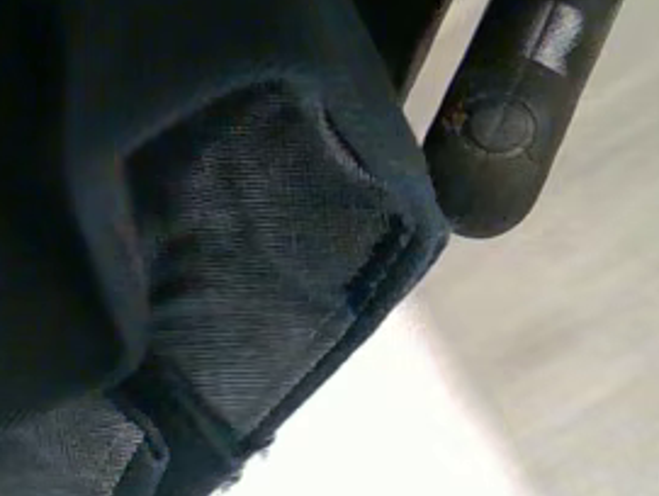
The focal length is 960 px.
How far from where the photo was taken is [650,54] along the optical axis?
59.8 centimetres

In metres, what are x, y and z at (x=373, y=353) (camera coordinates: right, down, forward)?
(0.027, 0.069, 0.647)

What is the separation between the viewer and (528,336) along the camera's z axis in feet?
2.08

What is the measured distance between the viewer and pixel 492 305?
2.101 feet

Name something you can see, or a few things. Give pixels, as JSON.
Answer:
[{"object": "grey hem", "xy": [266, 241]}]

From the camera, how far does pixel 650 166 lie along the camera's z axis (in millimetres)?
601

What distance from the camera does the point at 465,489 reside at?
0.64m

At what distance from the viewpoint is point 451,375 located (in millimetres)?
653

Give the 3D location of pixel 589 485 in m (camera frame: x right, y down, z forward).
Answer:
(0.157, 0.145, 0.623)

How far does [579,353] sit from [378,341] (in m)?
0.13

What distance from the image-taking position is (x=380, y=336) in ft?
2.20

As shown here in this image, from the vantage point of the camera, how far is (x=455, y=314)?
0.65 metres
